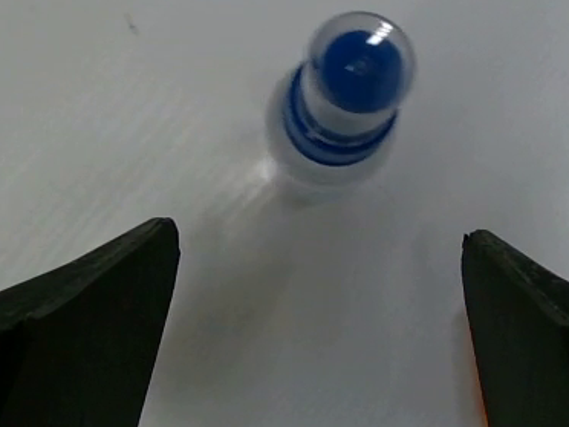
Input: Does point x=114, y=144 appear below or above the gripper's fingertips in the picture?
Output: above
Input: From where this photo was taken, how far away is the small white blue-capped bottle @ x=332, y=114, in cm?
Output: 9.9
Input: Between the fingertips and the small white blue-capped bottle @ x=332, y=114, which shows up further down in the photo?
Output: the fingertips
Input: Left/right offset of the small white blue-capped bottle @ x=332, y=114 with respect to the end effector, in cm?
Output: 0.5 to the right
